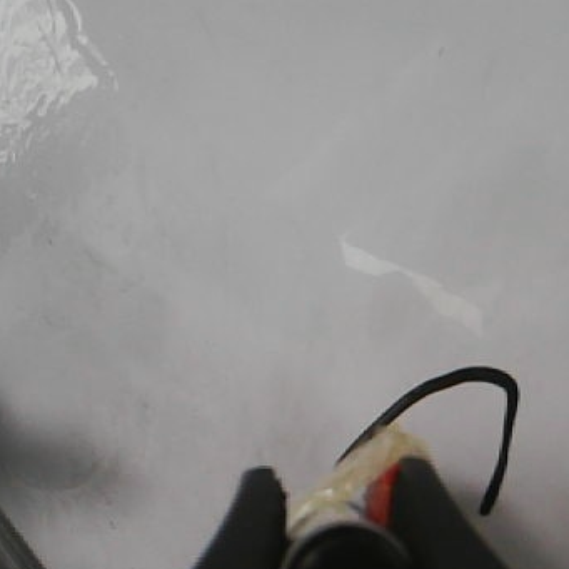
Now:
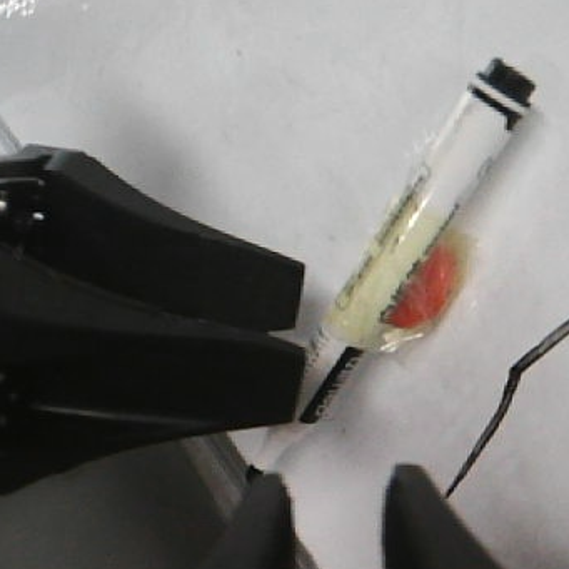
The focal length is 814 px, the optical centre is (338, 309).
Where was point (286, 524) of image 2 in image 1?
on the gripper
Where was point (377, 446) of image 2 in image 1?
out of view
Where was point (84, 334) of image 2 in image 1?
moved
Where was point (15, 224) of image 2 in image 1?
out of view
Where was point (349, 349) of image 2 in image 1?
moved
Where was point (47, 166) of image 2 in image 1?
moved
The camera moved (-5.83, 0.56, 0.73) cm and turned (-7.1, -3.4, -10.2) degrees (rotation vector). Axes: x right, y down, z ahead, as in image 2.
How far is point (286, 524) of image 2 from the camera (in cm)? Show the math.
Same point in image 1: it moves with the camera, so can't triangulate
Depth by eye ~ 9.9 cm
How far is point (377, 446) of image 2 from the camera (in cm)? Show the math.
Same point in image 1: out of view, so can't triangulate
Depth by eye ~ 24.3 cm
